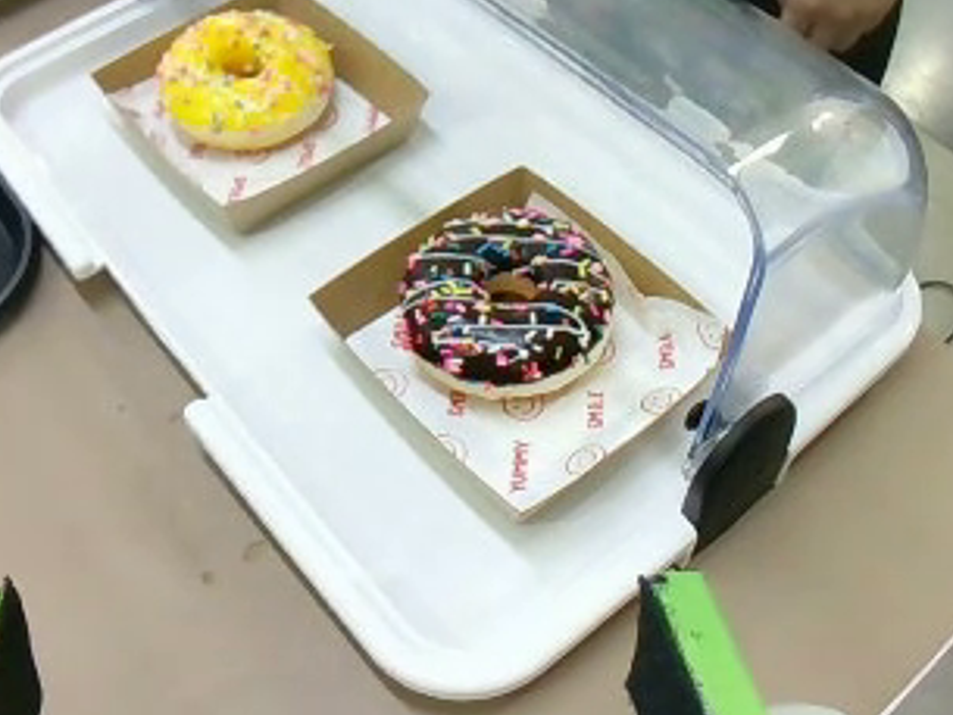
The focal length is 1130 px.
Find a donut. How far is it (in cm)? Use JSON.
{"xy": [510, 301], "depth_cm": 47.7}
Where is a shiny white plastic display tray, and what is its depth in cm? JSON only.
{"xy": [460, 597], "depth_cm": 42.2}
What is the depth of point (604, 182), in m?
0.553
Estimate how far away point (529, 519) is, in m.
0.441
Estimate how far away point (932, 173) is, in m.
1.525
